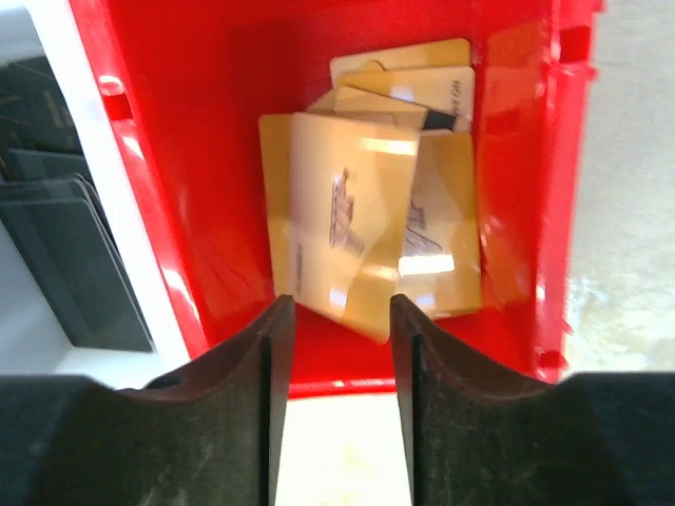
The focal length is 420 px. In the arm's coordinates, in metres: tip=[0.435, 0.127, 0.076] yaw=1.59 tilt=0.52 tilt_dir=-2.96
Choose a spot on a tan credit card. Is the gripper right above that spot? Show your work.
Tan credit card: at (444, 53)
Where the gripper would land: (348, 269)
Error right in the picture ≈ 0.036 m
Error up in the picture ≈ 0.084 m
Picture right, in the arm's axes = (cos(yaw), sin(yaw)) = (cos(1.59), sin(1.59)) = (-0.019, 1.000)
Picture up, in the arm's axes = (-sin(yaw), cos(yaw)) = (-1.000, -0.019)
Move = error right * picture right + error up * picture up = 0.036 * (-0.019, 1.000) + 0.084 * (-1.000, -0.019) = (-0.085, 0.034) m
Target = tip + move = (0.435, 0.127) + (-0.085, 0.034) = (0.350, 0.161) m
Distance to move = sqrt((-0.085)^2 + 0.034^2) = 0.092 m
Lined up (within 0.02 m)? 0.092 >= 0.02, so no
